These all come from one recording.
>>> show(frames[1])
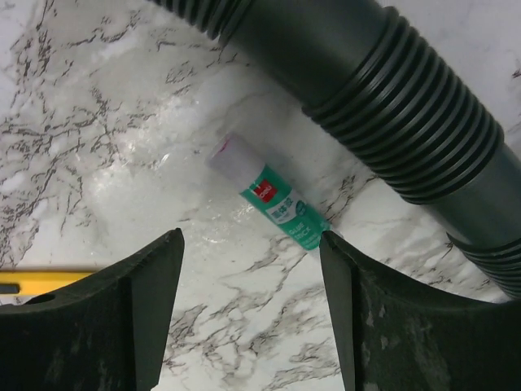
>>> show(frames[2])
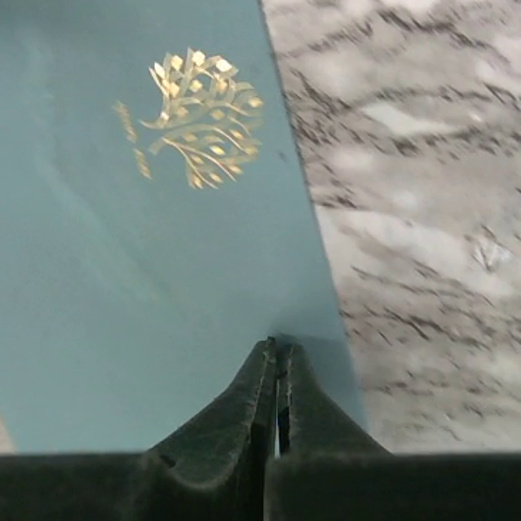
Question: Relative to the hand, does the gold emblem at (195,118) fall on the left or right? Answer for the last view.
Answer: The side of the gripper that the gold emblem at (195,118) is on is the left.

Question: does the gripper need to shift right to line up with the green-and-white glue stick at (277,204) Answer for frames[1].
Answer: Yes.

